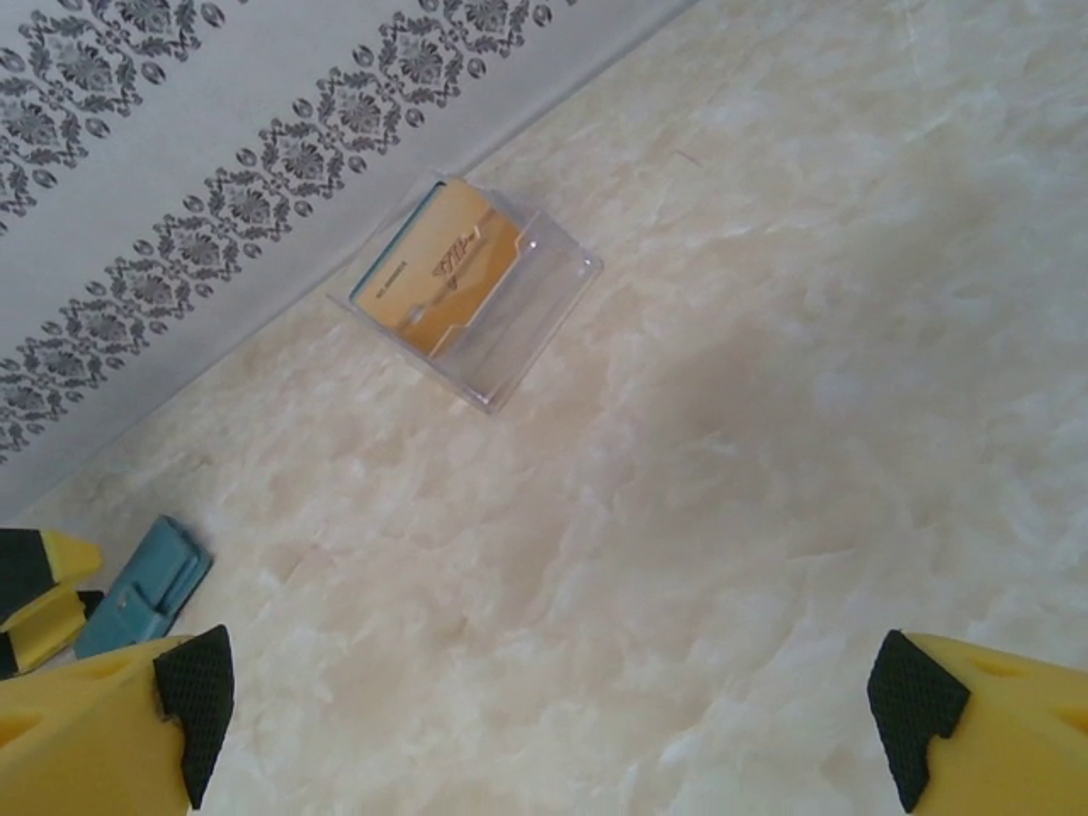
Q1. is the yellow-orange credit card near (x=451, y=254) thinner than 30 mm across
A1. No

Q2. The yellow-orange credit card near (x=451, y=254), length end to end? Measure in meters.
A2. 0.090 m

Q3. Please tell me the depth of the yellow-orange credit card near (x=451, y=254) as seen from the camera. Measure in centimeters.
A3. 37.6 cm

